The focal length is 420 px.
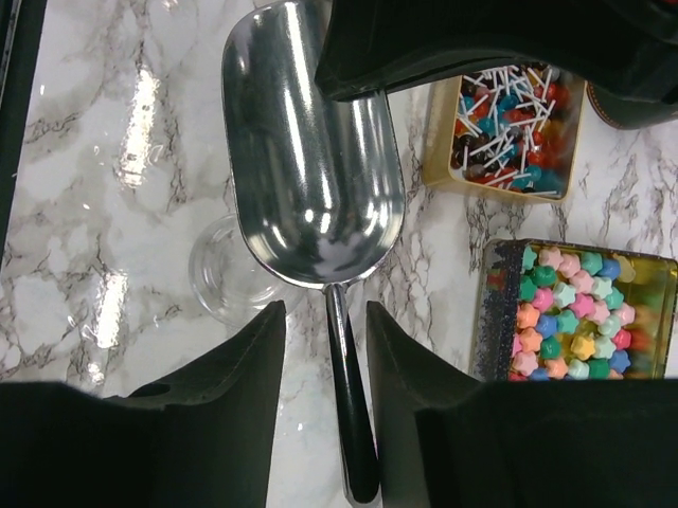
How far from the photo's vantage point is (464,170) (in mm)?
383

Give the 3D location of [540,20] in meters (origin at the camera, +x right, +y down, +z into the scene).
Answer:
(0.039, -0.047, 0.082)

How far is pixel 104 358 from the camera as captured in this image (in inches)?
12.63

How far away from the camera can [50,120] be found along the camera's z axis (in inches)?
11.98

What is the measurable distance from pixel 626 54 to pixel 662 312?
1.393 ft

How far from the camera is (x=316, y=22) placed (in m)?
0.156

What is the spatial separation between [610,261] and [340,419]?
0.387m

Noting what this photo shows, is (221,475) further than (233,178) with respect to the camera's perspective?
No

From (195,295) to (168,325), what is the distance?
0.031 meters

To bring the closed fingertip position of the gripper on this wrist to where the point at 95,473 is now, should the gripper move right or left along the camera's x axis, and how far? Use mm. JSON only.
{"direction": "left", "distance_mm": 20}

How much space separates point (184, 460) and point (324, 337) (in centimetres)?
30.5

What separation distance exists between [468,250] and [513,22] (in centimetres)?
31.5

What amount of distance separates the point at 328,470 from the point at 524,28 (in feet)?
1.223

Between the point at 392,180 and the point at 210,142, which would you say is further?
the point at 210,142

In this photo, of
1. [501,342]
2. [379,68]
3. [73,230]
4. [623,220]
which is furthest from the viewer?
[623,220]

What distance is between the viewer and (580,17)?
0.075 m

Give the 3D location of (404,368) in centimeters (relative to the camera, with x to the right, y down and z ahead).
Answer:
(1.3, 2.3, 8.6)

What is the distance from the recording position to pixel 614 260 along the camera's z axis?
0.405m

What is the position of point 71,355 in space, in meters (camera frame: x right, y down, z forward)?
(-0.207, 0.076, 0.315)

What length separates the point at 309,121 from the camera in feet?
0.501

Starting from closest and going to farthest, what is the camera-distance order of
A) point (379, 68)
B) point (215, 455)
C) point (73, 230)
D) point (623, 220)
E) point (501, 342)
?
point (215, 455), point (379, 68), point (73, 230), point (501, 342), point (623, 220)

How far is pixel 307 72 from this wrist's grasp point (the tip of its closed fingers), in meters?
0.089

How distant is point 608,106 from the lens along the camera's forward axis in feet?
1.302

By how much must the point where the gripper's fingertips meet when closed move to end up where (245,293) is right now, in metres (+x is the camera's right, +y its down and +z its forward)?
(-0.074, 0.011, 0.194)

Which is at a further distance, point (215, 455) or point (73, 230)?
point (73, 230)

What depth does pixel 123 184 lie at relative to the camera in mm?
318

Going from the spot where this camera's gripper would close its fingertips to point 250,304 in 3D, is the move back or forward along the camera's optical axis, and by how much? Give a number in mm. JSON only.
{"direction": "forward", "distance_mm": 195}
